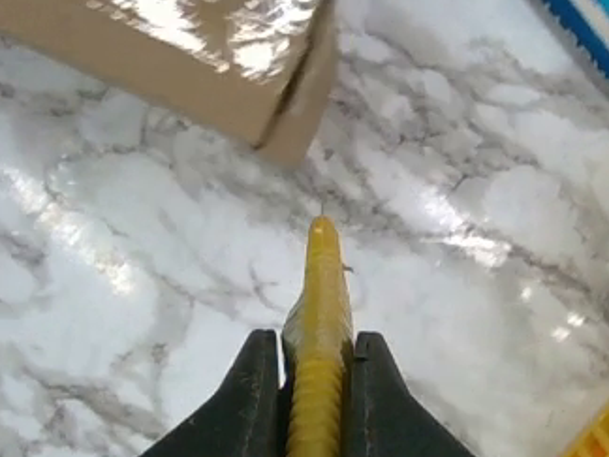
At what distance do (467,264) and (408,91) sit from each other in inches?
4.11

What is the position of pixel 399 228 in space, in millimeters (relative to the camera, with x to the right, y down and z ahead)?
(55, 0, 423)

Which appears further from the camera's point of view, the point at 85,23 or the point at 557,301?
the point at 557,301

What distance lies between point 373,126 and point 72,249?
0.19 m

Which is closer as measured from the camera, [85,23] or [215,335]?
[85,23]

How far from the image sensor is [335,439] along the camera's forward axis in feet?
0.35

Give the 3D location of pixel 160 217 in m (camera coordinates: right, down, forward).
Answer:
(-0.082, -0.006, 0.431)

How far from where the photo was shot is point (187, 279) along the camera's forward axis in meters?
0.43

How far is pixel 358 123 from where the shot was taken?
42.1 centimetres

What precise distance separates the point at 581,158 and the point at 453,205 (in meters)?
0.08

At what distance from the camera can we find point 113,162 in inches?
16.94

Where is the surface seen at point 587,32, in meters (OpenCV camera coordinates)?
(0.150, -0.104, 0.385)

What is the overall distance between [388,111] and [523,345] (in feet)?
0.51

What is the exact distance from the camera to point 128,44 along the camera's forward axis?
9.59 inches

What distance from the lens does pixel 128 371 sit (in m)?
0.44

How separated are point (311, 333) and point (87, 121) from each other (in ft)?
1.09

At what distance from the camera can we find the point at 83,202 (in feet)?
1.42

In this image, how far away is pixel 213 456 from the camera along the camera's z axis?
3.50 inches

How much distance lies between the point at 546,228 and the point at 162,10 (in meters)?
0.27

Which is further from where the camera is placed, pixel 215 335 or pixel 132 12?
pixel 215 335

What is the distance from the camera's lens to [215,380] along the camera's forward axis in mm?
434
